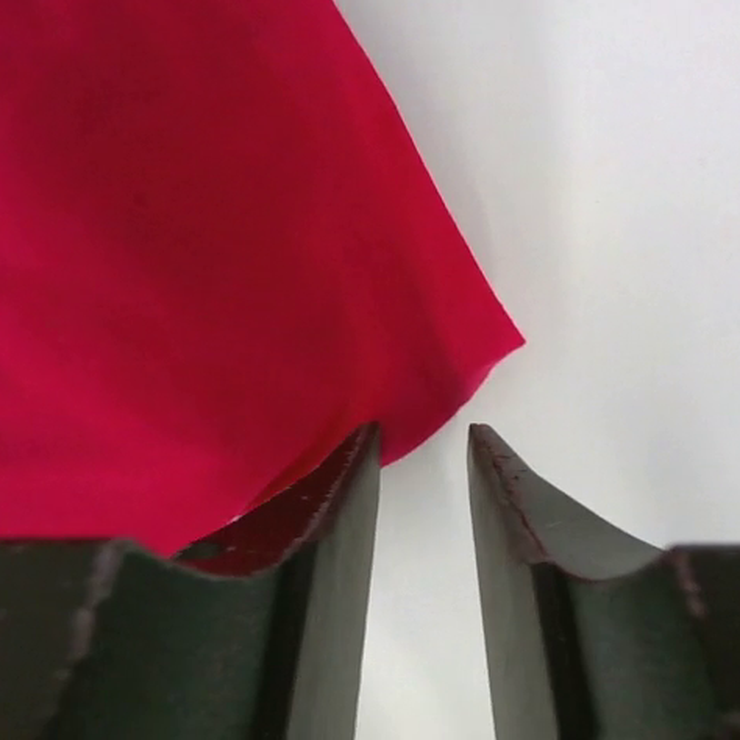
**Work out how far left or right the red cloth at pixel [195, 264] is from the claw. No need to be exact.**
5 cm left

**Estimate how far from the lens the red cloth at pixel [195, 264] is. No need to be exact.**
14 cm

